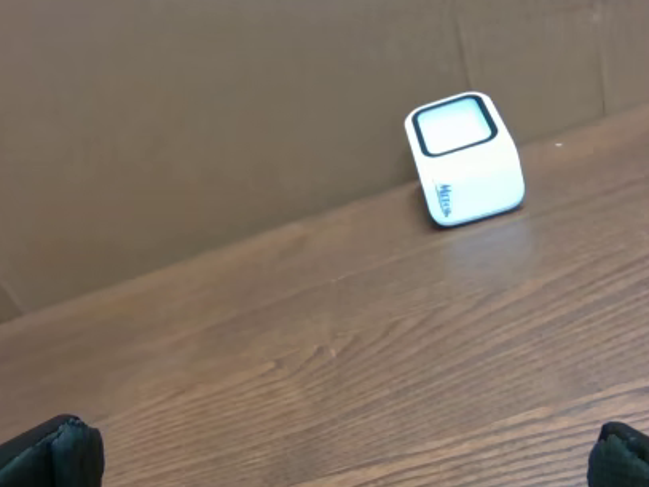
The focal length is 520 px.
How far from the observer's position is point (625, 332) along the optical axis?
30.7cm

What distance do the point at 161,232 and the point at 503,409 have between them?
0.496 metres

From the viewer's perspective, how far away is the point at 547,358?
312 mm

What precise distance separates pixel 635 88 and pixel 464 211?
0.287 metres

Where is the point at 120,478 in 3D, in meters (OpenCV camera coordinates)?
(-0.139, 0.160, 0.351)

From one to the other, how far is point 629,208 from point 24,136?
63.1 centimetres

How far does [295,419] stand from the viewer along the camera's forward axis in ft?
1.121

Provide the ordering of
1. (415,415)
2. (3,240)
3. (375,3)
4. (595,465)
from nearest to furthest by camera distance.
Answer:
(595,465)
(415,415)
(375,3)
(3,240)

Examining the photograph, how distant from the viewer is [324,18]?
544 millimetres

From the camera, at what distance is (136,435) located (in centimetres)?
38.4

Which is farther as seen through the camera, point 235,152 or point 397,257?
point 235,152

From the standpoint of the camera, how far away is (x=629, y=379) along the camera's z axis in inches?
10.94

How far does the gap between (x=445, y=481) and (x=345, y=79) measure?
0.434m

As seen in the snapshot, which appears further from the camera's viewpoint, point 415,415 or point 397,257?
point 397,257

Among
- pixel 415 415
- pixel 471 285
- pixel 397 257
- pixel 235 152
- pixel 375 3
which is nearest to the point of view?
pixel 415 415

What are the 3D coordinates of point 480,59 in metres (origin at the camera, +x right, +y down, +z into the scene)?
(0.170, -0.199, 0.563)

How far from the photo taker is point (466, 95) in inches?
20.67

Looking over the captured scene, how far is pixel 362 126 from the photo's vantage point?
0.597m

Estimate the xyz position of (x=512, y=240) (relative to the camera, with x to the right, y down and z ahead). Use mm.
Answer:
(160, -3, 434)

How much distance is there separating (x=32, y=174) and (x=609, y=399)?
640mm

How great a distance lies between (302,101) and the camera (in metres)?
0.584

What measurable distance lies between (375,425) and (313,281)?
0.640 ft

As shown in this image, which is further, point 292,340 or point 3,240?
point 3,240
